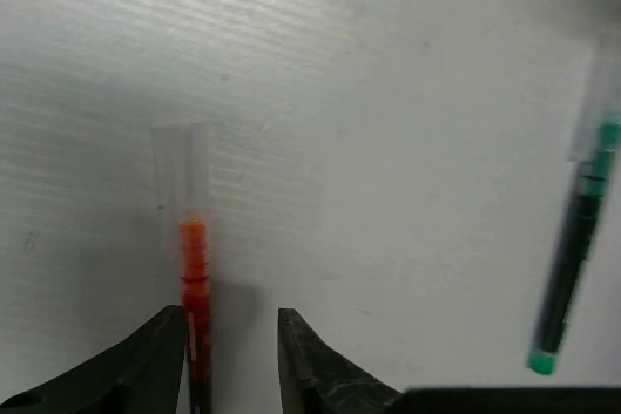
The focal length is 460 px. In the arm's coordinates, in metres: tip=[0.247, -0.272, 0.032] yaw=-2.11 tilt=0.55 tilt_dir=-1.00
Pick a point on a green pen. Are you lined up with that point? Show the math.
Green pen: pixel (574, 263)
Spot straight below the gripper: (218, 294)
Offset right in the picture ≈ 0.145 m
Offset up in the picture ≈ 0.002 m
Picture right, in the arm's axes = (cos(yaw), sin(yaw)) = (cos(-2.11), sin(-2.11)) = (-0.513, -0.858)
Picture up, in the arm's axes = (-sin(yaw), cos(yaw)) = (0.858, -0.513)
Move = offset right × picture right + offset up × picture up = 0.145 × (-0.513, -0.858) + 0.002 × (0.858, -0.513) = (-0.073, -0.125) m
Target = tip + move = (0.247, -0.272) + (-0.073, -0.125) = (0.174, -0.397) m
Length of the move = √((-0.073)² + (-0.125)²) = 0.145 m
Lined up (within 0.02 m)? 0.145 ≥ 0.02, so no
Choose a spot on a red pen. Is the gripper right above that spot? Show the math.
Red pen: pixel (194, 320)
Spot straight below the gripper: (218, 294)
Offset right in the picture ≈ -0.009 m
Offset up in the picture ≈ -0.006 m
Picture right, in the arm's axes = (cos(yaw), sin(yaw)) = (cos(-2.11), sin(-2.11)) = (-0.513, -0.858)
Picture up, in the arm's axes = (-sin(yaw), cos(yaw)) = (0.858, -0.513)
Move = offset right × picture right + offset up × picture up = -0.009 × (-0.513, -0.858) + (-0.006) × (0.858, -0.513) = (-0.001, 0.011) m
Target = tip + move = (0.247, -0.272) + (-0.001, 0.011) = (0.246, -0.261) m
Length of the move = √((-0.001)² + 0.011²) = 0.011 m
Lined up (within 0.02 m)? 0.011 < 0.02, so yes
